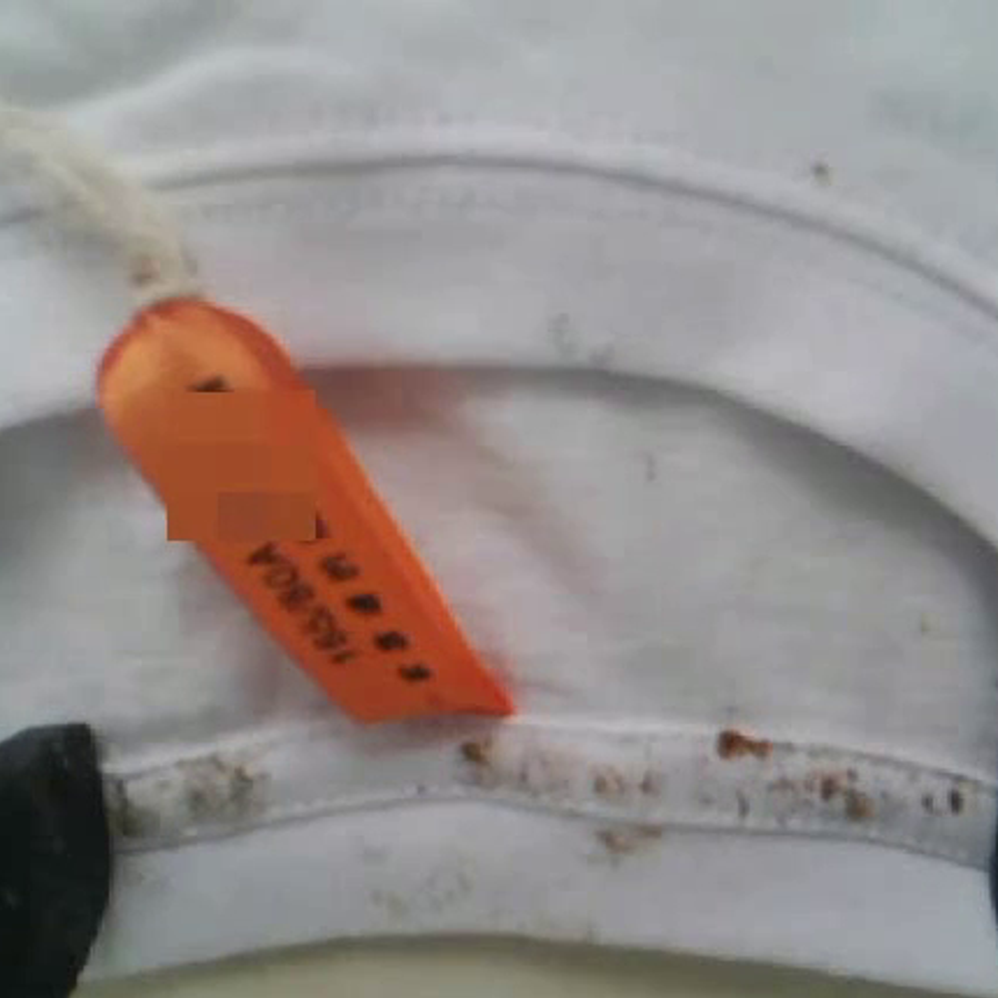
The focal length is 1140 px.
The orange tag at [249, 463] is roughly 1.6 centimeters across.
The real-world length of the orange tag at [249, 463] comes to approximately 4.7 centimeters.
